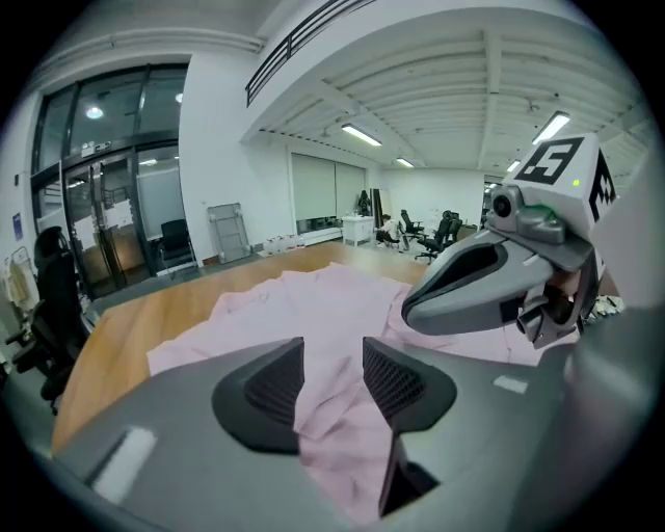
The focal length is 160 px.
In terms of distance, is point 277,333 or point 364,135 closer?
point 277,333

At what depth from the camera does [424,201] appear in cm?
516.7

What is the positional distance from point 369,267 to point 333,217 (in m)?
4.747

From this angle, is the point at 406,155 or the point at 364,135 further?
the point at 406,155

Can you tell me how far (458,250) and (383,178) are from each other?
713.3cm

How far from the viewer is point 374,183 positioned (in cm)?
577.4

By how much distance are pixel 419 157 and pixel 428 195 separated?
155.6 centimetres

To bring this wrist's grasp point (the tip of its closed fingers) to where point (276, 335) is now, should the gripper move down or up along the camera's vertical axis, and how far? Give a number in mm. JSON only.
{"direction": "down", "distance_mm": 69}

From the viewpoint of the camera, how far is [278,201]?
3.440 metres

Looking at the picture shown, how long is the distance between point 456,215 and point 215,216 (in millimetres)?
5153

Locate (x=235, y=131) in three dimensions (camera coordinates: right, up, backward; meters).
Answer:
(-1.883, 2.622, -2.280)

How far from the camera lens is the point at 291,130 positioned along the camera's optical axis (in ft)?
9.174

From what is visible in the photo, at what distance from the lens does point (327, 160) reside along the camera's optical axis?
4270 mm

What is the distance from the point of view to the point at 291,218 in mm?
3799

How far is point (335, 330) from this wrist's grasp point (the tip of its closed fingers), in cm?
15.5

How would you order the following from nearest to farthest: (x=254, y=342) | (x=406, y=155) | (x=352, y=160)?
(x=254, y=342), (x=406, y=155), (x=352, y=160)

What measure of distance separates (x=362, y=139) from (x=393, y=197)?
3.218m

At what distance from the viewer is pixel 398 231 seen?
159.84 inches

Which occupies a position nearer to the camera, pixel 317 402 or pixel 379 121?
pixel 317 402

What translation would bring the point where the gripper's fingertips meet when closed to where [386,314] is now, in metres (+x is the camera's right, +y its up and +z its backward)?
(0.093, -0.040, -0.157)

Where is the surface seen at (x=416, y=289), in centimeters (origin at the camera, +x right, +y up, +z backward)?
(7.0, -2.2, -11.8)

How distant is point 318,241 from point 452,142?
4349mm

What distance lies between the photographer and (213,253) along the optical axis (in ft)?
8.774

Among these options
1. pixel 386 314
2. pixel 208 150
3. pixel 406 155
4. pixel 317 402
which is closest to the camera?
pixel 317 402

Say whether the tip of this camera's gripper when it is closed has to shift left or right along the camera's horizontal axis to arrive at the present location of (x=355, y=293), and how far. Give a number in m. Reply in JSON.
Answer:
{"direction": "right", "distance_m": 0.050}

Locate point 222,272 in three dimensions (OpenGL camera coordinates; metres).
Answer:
(-0.376, -0.035, -0.489)

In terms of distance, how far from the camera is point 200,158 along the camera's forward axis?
2046 mm
